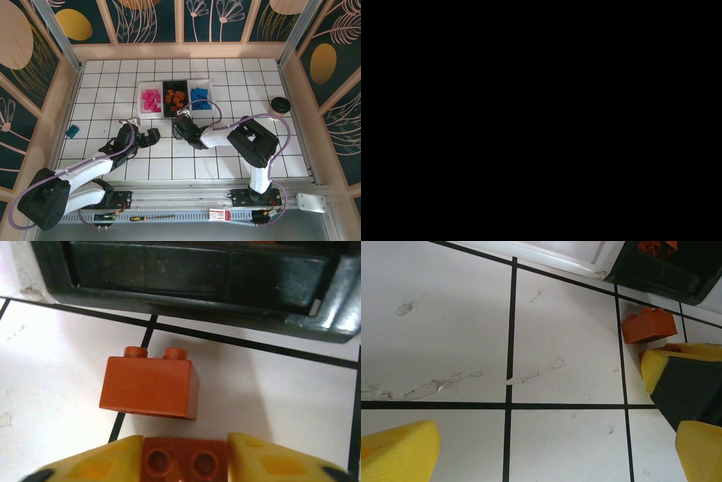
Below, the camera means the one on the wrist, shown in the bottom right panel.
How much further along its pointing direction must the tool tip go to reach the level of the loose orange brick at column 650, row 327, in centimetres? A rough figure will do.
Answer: I'd say 11 cm.
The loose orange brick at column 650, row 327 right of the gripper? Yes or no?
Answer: yes
